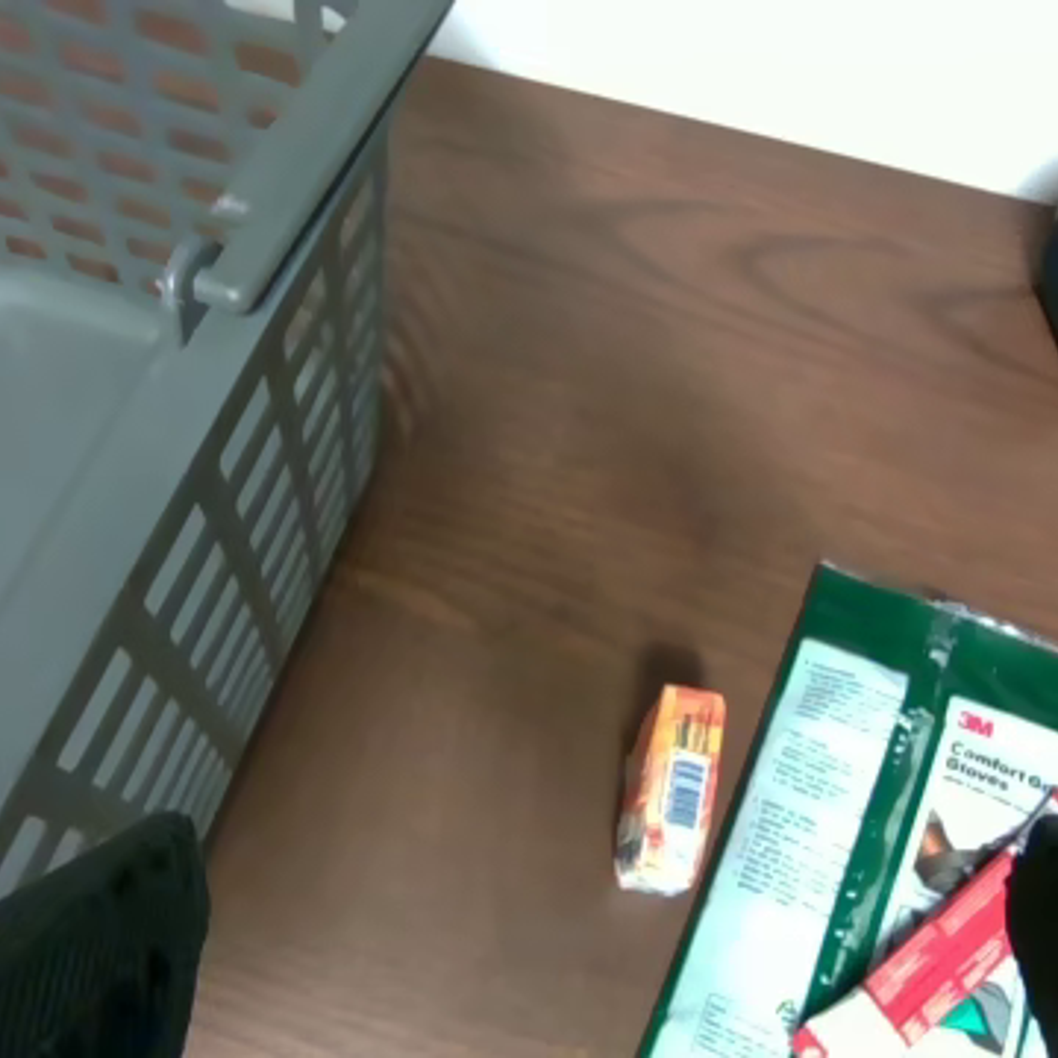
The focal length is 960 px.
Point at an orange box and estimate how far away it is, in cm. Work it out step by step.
Position in the image: (668, 803)
Endpoints: (653, 893), (686, 689)
Size in the image = √((686 - 653)² + (893 - 689)²) = 207 px
Actual size ≈ 7.8 cm
Distance = focal length × actual size / size in the image = 960 × 7.8 / 207 = 36.2 cm
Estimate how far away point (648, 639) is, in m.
0.443
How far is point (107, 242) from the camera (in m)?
0.414
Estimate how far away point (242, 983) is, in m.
0.366
